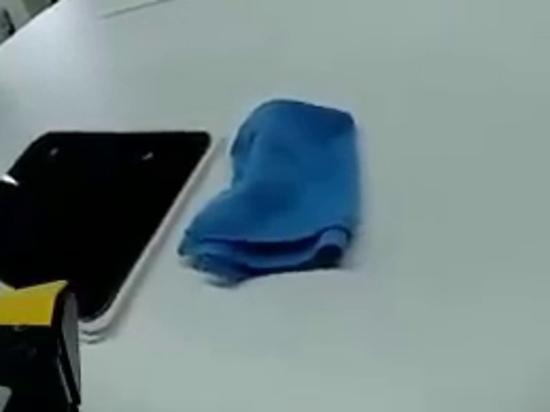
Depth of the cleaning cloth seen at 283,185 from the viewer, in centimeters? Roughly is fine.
23 cm.
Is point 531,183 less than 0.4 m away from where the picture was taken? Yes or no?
Yes.
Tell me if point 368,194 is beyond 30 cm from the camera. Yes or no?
No.
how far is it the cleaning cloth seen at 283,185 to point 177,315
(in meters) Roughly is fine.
0.09 m.
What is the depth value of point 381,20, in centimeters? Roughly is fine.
35 cm.
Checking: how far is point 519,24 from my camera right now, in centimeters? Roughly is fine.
28 cm.
